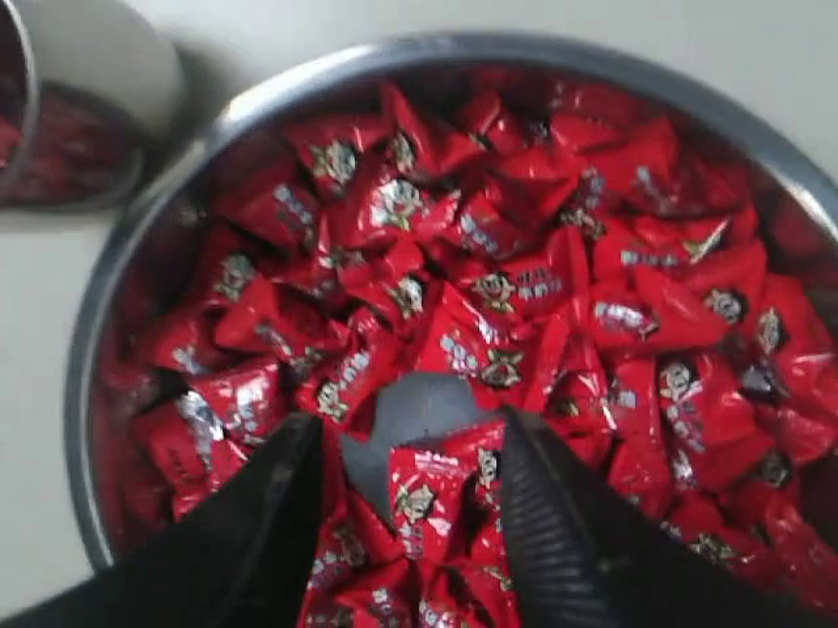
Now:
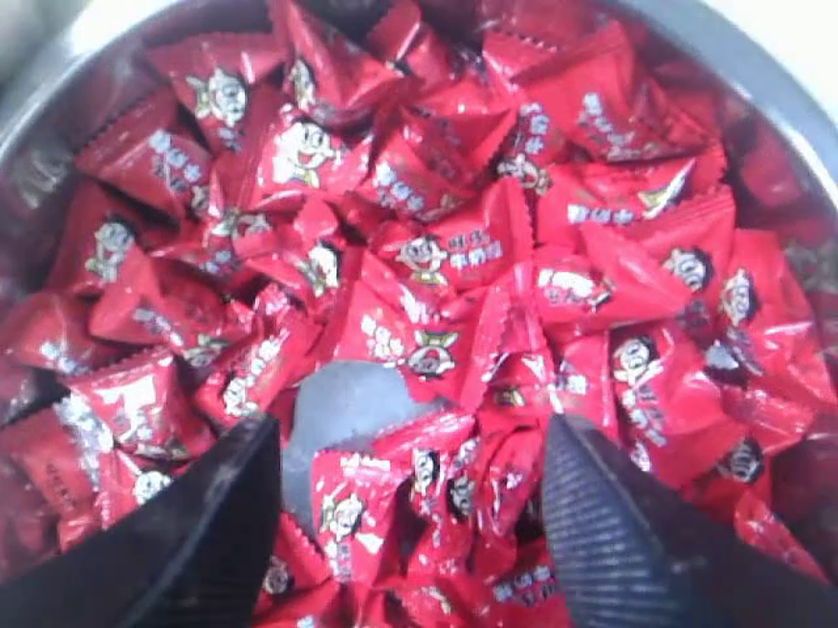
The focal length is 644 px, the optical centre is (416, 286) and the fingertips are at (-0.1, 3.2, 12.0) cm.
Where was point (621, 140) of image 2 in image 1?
[667, 202]
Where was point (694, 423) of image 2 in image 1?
[730, 435]
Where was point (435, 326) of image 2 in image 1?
[505, 346]
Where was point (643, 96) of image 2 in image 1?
[686, 168]
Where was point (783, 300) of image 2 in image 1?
[808, 334]
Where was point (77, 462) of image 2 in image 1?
[194, 448]
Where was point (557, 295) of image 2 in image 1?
[611, 324]
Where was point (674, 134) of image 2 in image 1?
[713, 197]
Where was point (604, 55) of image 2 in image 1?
[653, 139]
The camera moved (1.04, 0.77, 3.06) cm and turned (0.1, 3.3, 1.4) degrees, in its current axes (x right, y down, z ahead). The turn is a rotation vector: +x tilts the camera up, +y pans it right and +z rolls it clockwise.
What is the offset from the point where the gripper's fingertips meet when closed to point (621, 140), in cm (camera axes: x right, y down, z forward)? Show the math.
In image 1: (667, 202)
Lens distortion: small
With the camera's turn undone = (667, 202) rotated by (-0.1, -3.3, -1.4) degrees = (623, 199)
Shift in y = 199 - 140 = 59 px
Pixels from centre = 199 - 286 = -87 px
Depth = (focal length * move down - pixels from centre * move ahead) / shift = (644 * 0.77 - (-87) * 3.06) / 59 = (495.88 - (-266.22)) / 59 = 762.1 / 59 = 12.9 cm
Right of the camera = (x - centre x) * depth / focal length = (621 - 416) * 12.9 / 644 = 4.1 cm
Down from the camera = (y - centre y) * depth / focal length = (140 - 286) * 12.9 / 644 = -2.9 cm
From the fingertips = (right, down, depth) - fingertips = (4.1, -2.9, 12.9) - (-0.1, 3.2, 12.0) = (4.2, -6.1, 0.9) cm
If I closed now, would that point be between the fingertips? no
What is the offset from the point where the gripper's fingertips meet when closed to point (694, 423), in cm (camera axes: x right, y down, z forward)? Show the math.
In image 1: (730, 435)
Lens distortion: small, but the parallax is too slight for a reliable depth
Depth by eye ≈ 13.8 cm
Right of the camera = (x - centre x) * depth / focal length = (694 - 416) * 13.8 / 644 = 6.0 cm
Down from the camera = (y - centre y) * depth / focal length = (423 - 286) * 13.8 / 644 = 2.9 cm
From the fingertips = (right, down, depth) - fingertips = (6.0, 2.9, 13.8) - (-0.1, 3.2, 12.0) = (6.1, -0.3, 1.8) cm
If I closed now, would that point be between the fingertips? no
